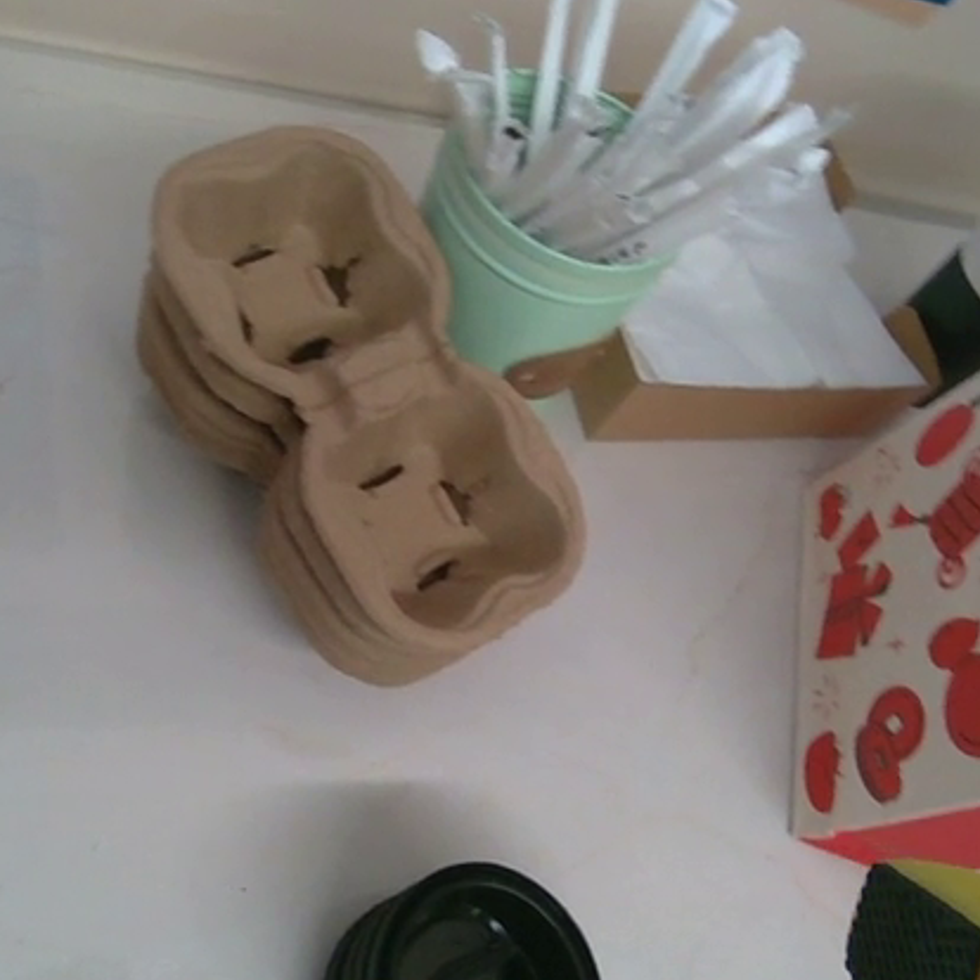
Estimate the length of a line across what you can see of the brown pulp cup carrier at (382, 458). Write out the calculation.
Real size ≈ 21.2 cm
Endpoints: (206, 153), (487, 638)
Apparent size = √((487 − 206)² + (638 − 153)²) = 561 px
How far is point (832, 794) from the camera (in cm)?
43.6
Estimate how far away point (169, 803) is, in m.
0.381
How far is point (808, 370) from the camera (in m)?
0.512
